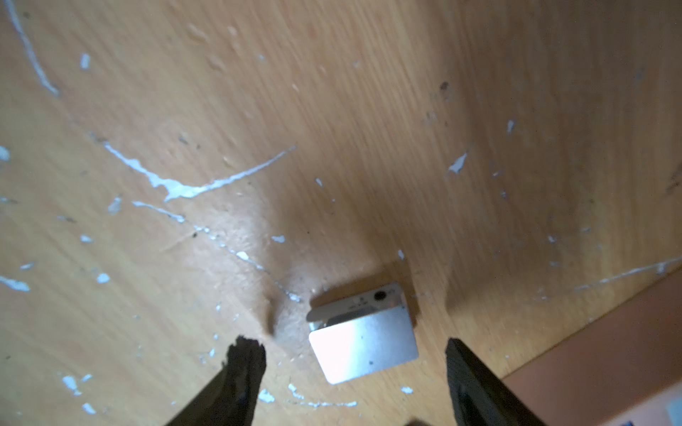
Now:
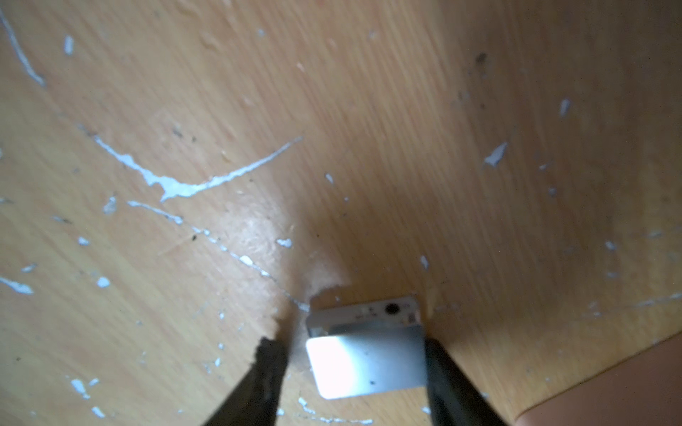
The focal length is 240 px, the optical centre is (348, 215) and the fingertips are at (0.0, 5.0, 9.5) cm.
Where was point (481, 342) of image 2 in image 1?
[451, 325]
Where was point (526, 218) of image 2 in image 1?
[484, 217]
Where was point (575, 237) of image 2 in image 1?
[524, 233]
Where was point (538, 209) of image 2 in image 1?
[493, 209]
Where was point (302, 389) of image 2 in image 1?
[292, 375]
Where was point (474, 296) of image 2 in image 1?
[443, 284]
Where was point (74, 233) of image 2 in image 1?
[77, 232]
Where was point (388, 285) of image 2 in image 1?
[370, 275]
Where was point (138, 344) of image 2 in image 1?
[134, 338]
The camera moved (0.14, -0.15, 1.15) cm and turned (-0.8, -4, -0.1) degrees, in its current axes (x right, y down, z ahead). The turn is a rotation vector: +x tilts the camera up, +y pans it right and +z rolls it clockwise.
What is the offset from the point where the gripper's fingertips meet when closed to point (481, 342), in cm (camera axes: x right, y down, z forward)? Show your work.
In image 1: (451, 325)
Lens distortion: small
Without the rotation = (451, 325) rotated by (0.8, 4, 0.1) degrees = (471, 325)
Shift in y = 325 - 342 = -17 px
Pixels from centre = 325 - 215 = 110 px
Depth = (focal length × move down - pixels from centre × move ahead) / shift = (240 × (-0.15) - 110 × 1.15) / (-17) = (-36 - 126.5) / (-17) = -162.5 / (-17) = 9.6 cm
Right of the camera ≈ 5.3 cm
Down from the camera ≈ 4.7 cm
From the fingertips = (right, down, depth) - fingertips = (5.3, 4.7, 9.6) - (0.0, 5.0, 9.5) = (5.3, -0.3, 0.1) cm
Between the fingers? no
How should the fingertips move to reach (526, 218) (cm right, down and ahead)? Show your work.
In image 1: (484, 217)
Lens distortion: small
Without the rotation = (484, 217) rotated by (0.8, 4, 0.1) degrees = (507, 214)
Shift in x = 507 - 526 = -19 px
Pixels from centre = 507 - 348 = 159 px
Depth = (focal length × move right - pixels from centre × move ahead) / shift = (240 × 0.14 - 159 × 1.15) / (-19) = (33.6 - 182.85) / (-19) = -149.25 / (-19) = 7.9 cm
Right of the camera = (x - centre x) × depth / focal length = (526 - 348) × 7.9 / 240 = 5.9 cm
Down from the camera = (y - centre y) × depth / focal length = (218 - 215) × 7.9 / 240 = 0.1 cm
From the fingertips = (right, down, depth) - fingertips = (5.9, 0.1, 7.9) - (0.0, 5.0, 9.5) = (5.9, -4.9, -1.6) cm
Between the fingers? no
